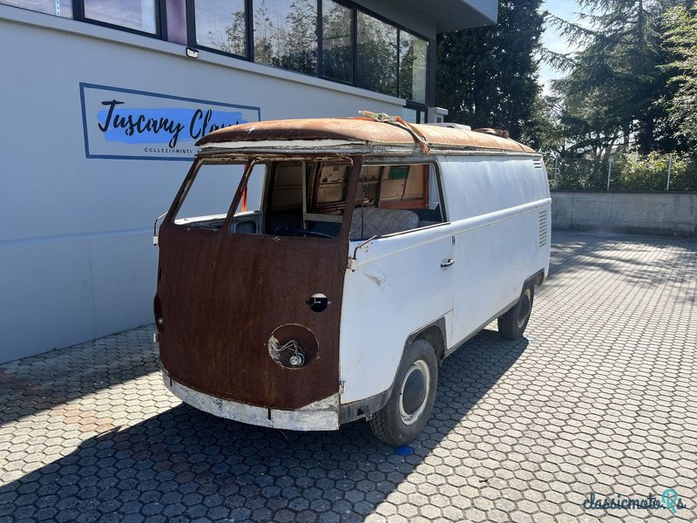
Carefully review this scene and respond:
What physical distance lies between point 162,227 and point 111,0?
12.0 ft

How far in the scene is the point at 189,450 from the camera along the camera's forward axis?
3.65 m

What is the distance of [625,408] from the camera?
4.38 meters

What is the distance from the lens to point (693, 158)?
16.6 meters

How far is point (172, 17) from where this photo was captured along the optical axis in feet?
21.0

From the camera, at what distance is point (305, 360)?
3057mm

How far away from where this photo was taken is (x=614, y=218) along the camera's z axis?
16.7m

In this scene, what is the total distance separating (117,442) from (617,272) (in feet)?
32.6

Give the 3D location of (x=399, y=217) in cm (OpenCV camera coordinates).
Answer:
(42, -36, 421)

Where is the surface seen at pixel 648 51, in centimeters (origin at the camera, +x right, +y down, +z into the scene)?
(1220, -851, 2062)

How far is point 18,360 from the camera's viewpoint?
5.25 meters

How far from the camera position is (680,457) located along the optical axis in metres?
3.63

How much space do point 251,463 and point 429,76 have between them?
11744mm

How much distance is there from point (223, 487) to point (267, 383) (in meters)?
0.75

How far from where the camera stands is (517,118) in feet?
63.9

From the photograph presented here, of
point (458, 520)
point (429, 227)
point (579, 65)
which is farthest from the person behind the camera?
point (579, 65)

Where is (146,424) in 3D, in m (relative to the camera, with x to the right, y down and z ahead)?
(-1.60, 1.29, 4.03)

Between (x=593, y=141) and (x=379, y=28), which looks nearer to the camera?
(x=379, y=28)

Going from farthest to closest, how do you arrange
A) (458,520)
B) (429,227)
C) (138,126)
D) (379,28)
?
(379,28) → (138,126) → (429,227) → (458,520)

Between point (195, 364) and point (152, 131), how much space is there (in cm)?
401

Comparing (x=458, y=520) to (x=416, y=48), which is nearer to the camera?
(x=458, y=520)

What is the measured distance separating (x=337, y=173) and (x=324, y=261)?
2.28m
